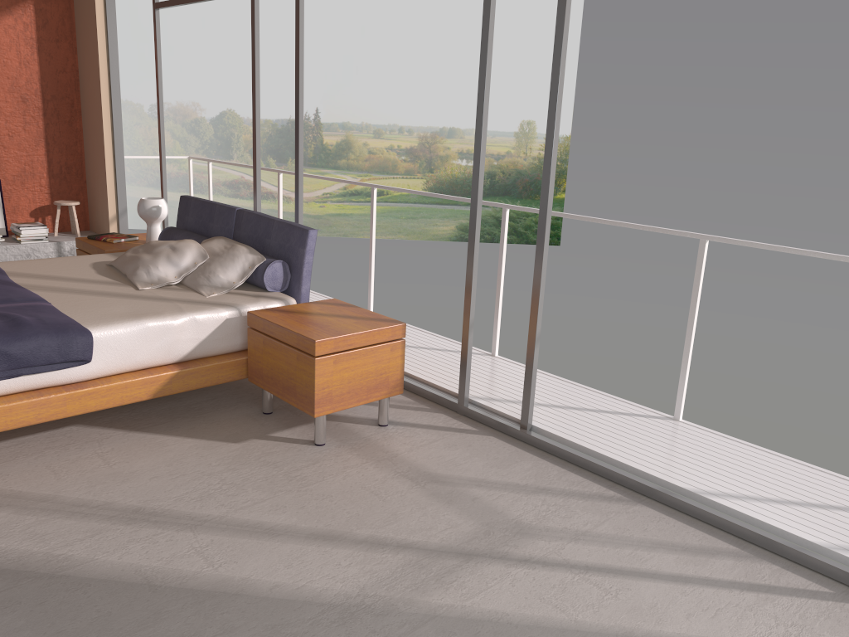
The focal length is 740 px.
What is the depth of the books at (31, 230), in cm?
707.2
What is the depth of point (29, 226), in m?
7.05
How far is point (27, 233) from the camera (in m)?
7.07
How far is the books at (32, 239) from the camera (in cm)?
709.7
